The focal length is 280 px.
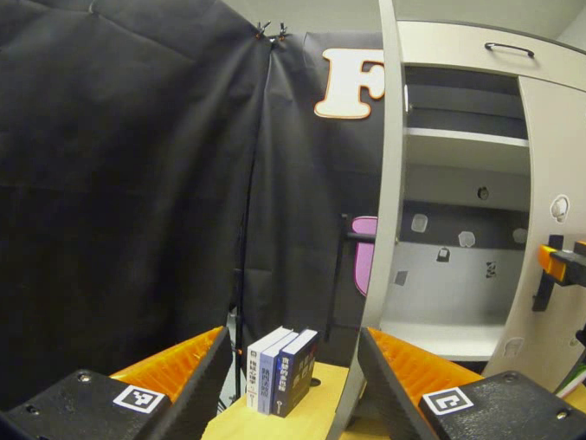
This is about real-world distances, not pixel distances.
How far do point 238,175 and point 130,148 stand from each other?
1.065ft

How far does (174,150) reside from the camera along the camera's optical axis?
0.53m

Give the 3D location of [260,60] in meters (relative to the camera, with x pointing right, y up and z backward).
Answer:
(-0.112, 0.609, -0.786)

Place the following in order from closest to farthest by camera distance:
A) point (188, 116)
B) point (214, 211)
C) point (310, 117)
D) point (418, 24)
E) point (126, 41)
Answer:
point (126, 41), point (418, 24), point (188, 116), point (214, 211), point (310, 117)

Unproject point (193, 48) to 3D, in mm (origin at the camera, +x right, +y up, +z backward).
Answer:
(-237, 452, -499)

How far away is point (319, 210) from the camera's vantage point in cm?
79.8

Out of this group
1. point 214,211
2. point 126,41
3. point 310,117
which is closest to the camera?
point 126,41

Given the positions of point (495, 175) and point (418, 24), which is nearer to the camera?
point (418, 24)

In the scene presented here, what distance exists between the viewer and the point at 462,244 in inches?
23.78

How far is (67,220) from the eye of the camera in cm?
34.4

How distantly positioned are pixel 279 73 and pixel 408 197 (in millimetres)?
629

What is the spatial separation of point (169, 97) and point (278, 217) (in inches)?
18.57

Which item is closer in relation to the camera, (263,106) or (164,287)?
(164,287)

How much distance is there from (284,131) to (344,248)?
43.3cm

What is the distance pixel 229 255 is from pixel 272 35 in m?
0.93

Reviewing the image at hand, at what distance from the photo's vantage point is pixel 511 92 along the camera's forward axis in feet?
1.24

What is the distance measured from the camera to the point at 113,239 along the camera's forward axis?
437 mm

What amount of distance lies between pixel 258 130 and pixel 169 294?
0.57m

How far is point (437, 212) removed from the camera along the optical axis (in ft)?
2.09

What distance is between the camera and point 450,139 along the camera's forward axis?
0.41 m

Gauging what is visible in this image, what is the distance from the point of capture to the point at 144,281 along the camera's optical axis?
510mm

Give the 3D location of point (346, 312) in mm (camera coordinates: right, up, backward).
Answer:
(165, -326, -804)

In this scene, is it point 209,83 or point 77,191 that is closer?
point 77,191
